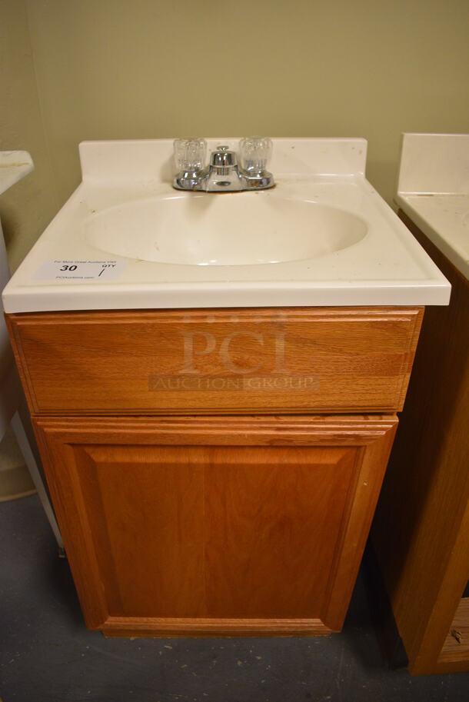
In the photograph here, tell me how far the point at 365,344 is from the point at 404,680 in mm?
682

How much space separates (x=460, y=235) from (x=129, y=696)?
92 centimetres

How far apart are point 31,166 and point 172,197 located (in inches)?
8.6

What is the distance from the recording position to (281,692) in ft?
2.88

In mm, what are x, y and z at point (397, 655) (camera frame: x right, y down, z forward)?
(286, 536, 890)

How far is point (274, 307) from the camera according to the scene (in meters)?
0.57

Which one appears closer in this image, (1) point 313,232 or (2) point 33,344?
(2) point 33,344

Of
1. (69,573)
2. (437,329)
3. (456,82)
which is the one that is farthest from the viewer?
(69,573)

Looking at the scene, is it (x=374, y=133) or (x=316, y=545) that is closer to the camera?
(x=316, y=545)

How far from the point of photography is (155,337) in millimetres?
582

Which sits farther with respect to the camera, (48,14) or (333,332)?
(48,14)

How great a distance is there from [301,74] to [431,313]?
1.60 ft

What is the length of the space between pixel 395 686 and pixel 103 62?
3.94 feet

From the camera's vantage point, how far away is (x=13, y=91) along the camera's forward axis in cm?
85

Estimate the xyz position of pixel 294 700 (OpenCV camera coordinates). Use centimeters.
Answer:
(10, 60, 87)

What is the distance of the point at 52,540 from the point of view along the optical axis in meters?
1.15

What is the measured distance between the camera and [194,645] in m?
0.95

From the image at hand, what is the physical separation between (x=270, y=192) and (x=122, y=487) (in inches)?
20.3

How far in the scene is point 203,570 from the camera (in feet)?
2.64

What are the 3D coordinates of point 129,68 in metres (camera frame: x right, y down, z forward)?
(-0.18, -0.50, 0.89)

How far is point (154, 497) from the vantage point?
722 mm

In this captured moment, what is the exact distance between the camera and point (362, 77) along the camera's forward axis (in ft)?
2.97

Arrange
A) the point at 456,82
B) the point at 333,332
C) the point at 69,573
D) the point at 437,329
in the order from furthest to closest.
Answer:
1. the point at 69,573
2. the point at 456,82
3. the point at 437,329
4. the point at 333,332
